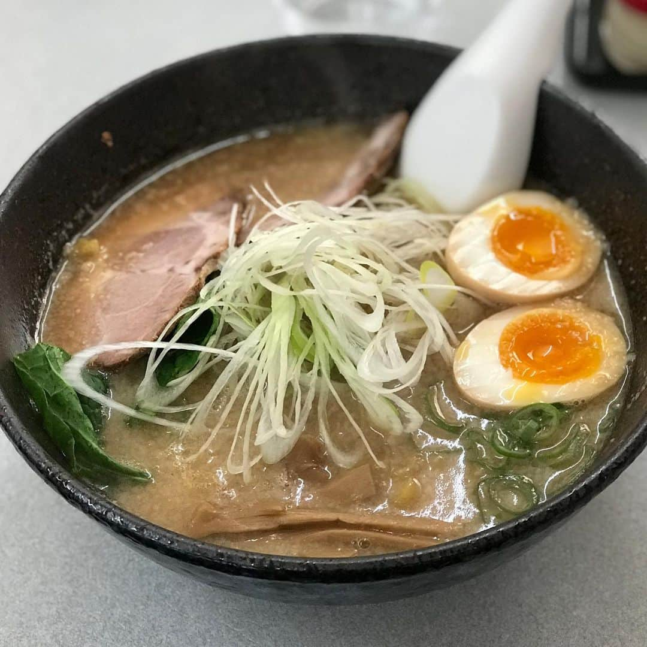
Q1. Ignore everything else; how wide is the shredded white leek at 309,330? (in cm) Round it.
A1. 11

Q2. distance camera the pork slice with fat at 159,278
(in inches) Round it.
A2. 15

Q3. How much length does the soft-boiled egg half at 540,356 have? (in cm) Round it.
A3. 5

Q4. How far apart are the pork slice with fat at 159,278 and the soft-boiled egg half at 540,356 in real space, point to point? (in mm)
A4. 128

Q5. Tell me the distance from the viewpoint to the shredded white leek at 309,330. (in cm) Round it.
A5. 36

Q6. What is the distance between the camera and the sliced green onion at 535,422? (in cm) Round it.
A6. 36

